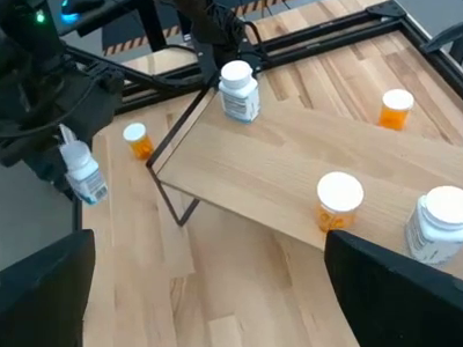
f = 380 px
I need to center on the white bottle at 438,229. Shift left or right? From what I can see, right.
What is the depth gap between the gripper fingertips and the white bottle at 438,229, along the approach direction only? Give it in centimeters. About 21.1 cm along the axis.
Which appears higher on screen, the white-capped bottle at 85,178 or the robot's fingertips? The white-capped bottle at 85,178 is higher in the image.
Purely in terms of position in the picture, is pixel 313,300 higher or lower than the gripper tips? Pixel 313,300 is lower in the picture.
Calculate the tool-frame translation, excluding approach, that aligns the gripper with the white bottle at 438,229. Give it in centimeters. The in-plane displacement from the gripper axis to the white bottle at 438,229 amounts to 23.0 cm to the right and 11.0 cm down.
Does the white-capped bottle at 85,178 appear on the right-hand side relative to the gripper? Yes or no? no
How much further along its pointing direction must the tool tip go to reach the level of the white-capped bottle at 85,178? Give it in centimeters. About 35.5 cm.
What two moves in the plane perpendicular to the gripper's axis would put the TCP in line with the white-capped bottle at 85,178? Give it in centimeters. Move the gripper 13.2 cm to the left and 11.4 cm down.
